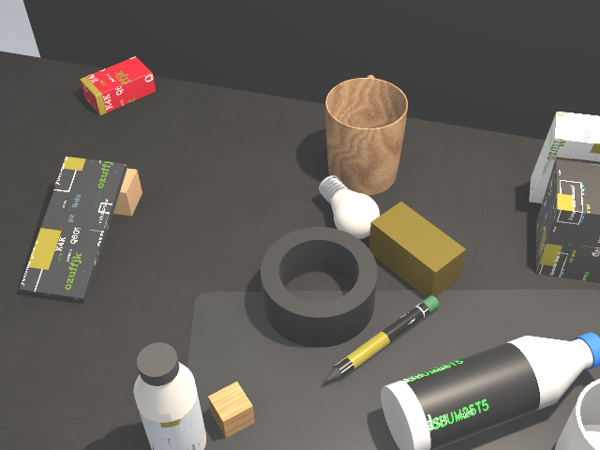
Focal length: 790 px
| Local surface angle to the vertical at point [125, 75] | 90° |
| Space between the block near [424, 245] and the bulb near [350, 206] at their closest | 0.005 metres |
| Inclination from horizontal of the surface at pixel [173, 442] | 90° |
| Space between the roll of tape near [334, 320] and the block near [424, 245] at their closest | 0.027 metres |
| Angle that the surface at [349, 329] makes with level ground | 90° |
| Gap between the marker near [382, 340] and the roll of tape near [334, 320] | 0.015 metres |
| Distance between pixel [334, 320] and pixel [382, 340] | 0.054 metres |
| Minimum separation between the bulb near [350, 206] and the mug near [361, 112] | 0.008 metres |
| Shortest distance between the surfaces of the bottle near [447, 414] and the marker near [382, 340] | 0.046 metres |
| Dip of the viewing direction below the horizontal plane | 47° |
